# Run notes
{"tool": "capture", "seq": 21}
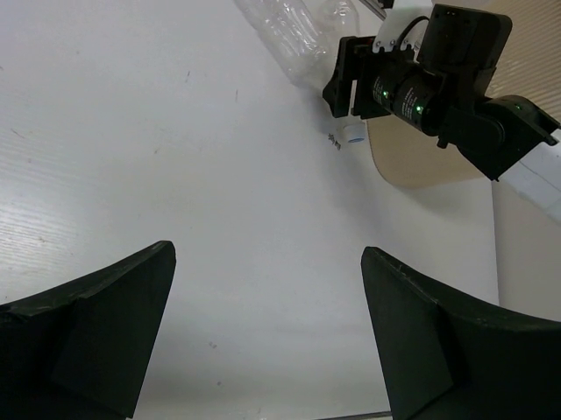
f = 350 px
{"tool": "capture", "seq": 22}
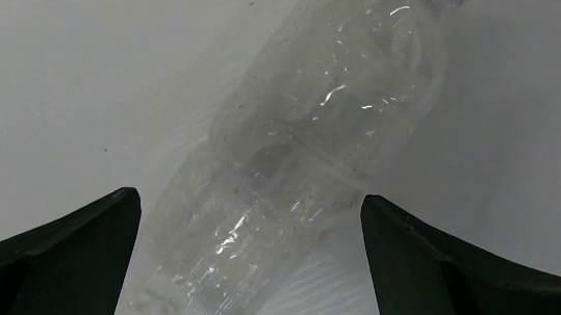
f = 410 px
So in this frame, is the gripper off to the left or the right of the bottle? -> Left.
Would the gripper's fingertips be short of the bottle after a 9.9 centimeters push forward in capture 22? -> No.
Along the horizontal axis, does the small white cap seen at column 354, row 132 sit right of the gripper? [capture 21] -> Yes.
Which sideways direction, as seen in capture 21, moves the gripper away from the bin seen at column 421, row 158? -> Left.
